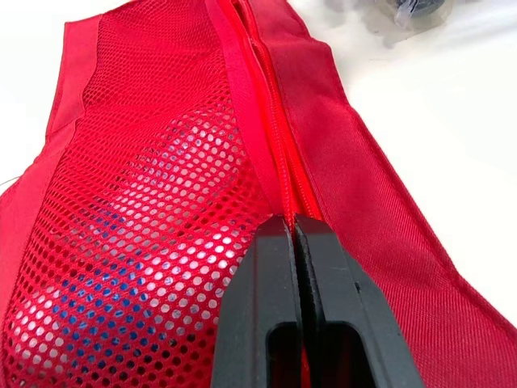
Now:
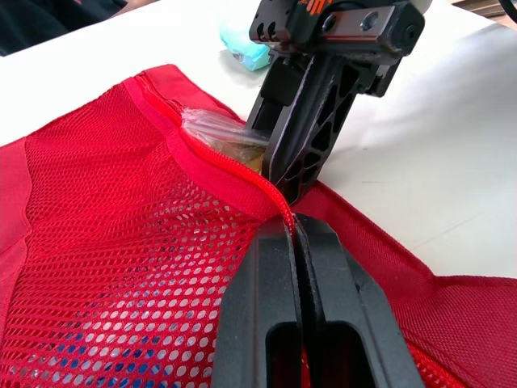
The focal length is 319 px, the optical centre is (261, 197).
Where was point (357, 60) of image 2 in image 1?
out of view
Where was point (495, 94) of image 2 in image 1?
out of view
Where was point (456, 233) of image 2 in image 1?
[448, 95]
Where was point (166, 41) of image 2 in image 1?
out of view
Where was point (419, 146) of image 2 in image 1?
[429, 28]
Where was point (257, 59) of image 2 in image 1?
out of view
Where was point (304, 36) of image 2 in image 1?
out of view
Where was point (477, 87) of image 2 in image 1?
out of view
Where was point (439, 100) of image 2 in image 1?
out of view
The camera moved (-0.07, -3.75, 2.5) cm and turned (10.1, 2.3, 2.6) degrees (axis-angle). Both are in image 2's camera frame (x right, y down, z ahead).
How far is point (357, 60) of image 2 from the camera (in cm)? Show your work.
Same point in image 1: out of view, so can't triangulate
Depth by eye ~ 11.4 cm
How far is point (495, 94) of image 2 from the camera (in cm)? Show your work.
Same point in image 1: out of view, so can't triangulate
Depth by eye ~ 17.2 cm
